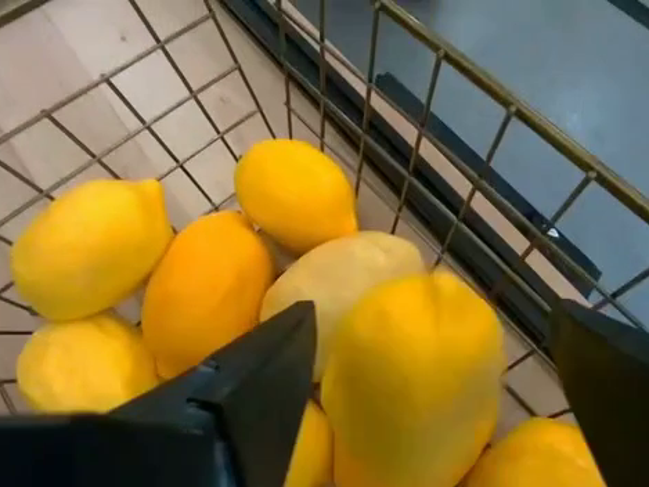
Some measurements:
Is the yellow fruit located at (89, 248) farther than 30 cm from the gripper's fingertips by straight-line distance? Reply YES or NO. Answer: NO.
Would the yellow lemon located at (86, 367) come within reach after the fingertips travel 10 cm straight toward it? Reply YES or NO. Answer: NO.
